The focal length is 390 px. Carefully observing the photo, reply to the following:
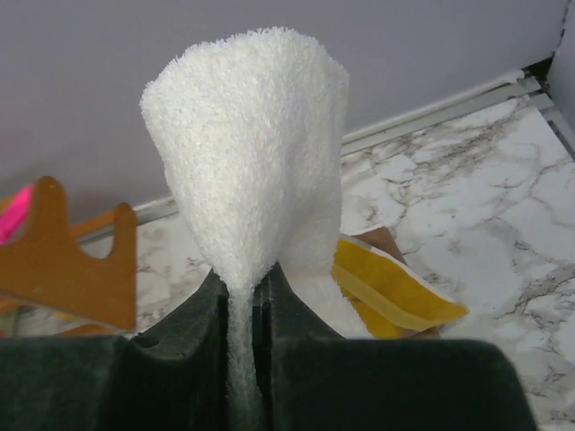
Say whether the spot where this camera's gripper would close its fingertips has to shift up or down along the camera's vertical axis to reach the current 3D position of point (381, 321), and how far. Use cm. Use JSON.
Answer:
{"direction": "down", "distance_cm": 7.8}

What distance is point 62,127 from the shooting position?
0.430m

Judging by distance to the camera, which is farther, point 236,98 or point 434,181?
point 434,181

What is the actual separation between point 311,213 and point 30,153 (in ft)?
1.482

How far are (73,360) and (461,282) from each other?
0.422m

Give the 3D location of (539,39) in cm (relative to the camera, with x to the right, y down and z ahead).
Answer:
(29.0, -20.4, 46.1)

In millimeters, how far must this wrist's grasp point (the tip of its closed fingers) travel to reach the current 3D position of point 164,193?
462

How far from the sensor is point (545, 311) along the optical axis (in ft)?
1.211

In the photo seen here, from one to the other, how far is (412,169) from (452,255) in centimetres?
11.7

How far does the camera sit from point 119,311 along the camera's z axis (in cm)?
47.1

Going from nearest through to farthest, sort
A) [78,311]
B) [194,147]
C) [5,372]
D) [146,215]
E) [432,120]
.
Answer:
[5,372], [194,147], [78,311], [432,120], [146,215]

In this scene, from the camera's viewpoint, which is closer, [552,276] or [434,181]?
[552,276]

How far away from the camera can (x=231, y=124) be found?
125 millimetres

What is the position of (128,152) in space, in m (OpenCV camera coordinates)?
(-0.203, -0.081, 0.487)

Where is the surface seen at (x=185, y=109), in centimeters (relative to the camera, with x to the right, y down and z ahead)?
(-3.5, -3.6, 13.2)

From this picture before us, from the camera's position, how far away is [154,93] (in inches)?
5.45

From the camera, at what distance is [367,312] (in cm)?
37.1

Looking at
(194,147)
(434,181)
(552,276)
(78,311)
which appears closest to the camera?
(194,147)

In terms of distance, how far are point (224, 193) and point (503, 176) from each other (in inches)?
16.20

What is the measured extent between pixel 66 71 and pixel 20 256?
0.611 feet

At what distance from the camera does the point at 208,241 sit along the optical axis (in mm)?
117

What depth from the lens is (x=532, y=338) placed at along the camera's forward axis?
0.362 metres

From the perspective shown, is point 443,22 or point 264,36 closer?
point 264,36

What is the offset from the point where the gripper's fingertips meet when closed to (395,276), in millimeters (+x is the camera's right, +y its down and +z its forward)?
(119, 39, 235)

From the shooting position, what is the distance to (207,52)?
0.141m

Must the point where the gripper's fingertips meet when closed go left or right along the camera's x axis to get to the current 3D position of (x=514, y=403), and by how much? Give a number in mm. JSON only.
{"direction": "right", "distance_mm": 33}

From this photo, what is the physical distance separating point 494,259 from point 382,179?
153mm
